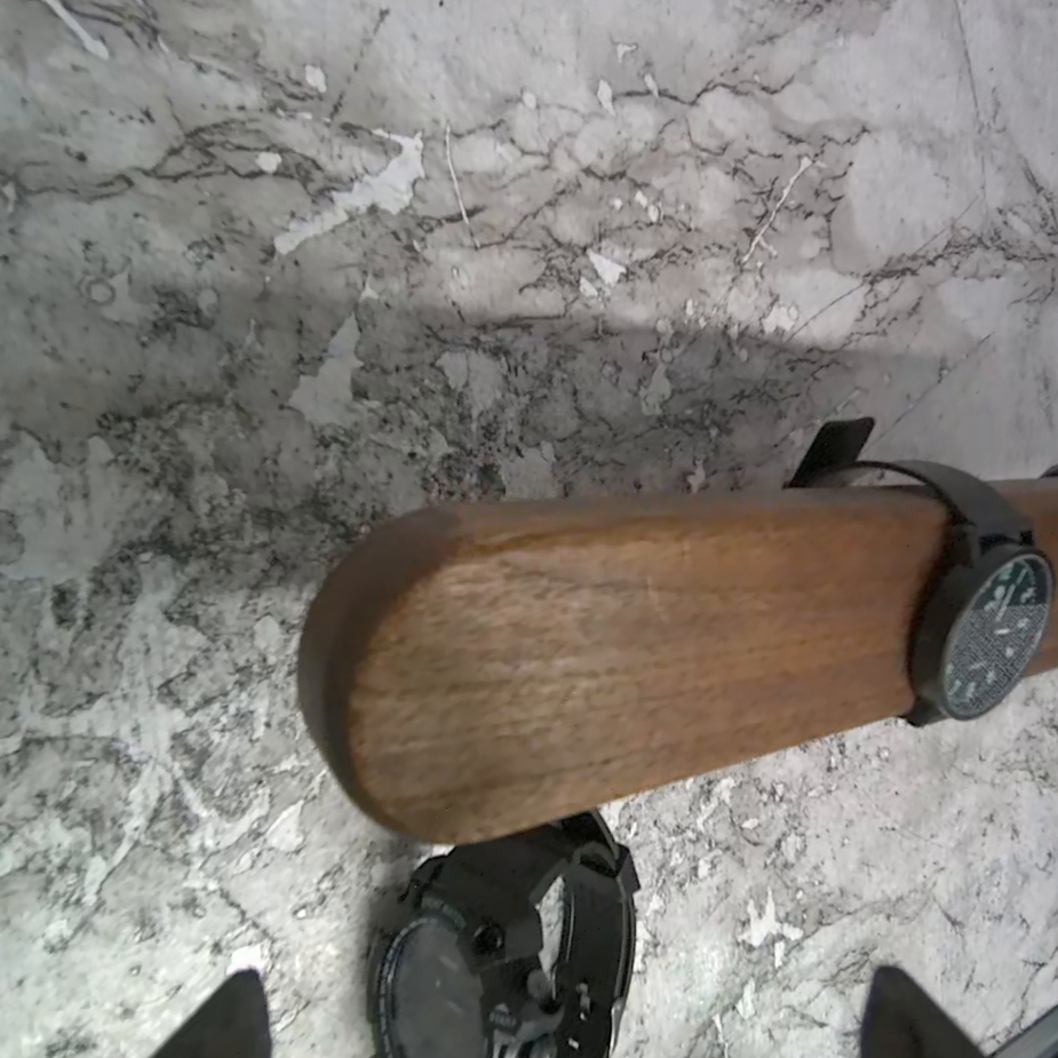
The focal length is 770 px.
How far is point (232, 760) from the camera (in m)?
0.171
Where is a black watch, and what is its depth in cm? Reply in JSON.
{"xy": [495, 1039], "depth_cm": 15.3}
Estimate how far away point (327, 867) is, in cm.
18.2
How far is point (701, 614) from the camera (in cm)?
13.1
